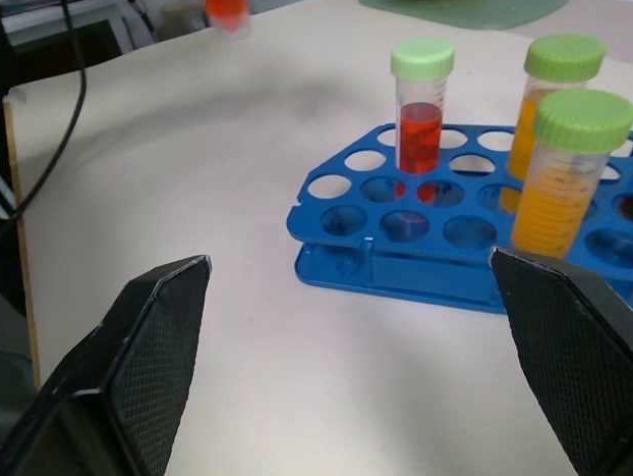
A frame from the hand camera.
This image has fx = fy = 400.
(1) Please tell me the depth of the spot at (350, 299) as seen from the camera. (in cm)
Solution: I'd say 24.5 cm.
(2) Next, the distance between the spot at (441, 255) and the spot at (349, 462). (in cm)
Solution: Estimated: 10.7 cm.
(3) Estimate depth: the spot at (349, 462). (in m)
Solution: Somewhere near 0.180 m.
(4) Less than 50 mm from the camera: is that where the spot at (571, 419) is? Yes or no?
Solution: No
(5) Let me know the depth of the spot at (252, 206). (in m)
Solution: That's 0.320 m.
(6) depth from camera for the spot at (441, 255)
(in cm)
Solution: Depth: 20.5 cm.
